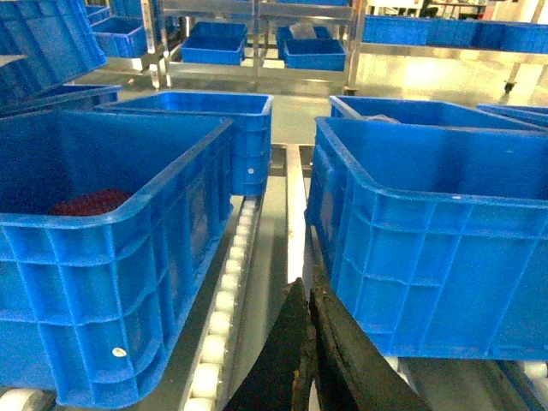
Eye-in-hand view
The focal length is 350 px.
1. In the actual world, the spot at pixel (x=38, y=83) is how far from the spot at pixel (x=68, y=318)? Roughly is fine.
Roughly 673 mm in a straight line.
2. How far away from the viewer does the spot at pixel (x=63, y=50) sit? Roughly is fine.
Around 776 mm.
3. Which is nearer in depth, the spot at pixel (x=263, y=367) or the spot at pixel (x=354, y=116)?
Looks like the spot at pixel (x=263, y=367).
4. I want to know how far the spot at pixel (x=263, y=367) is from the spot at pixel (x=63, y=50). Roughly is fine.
roughly 951 mm
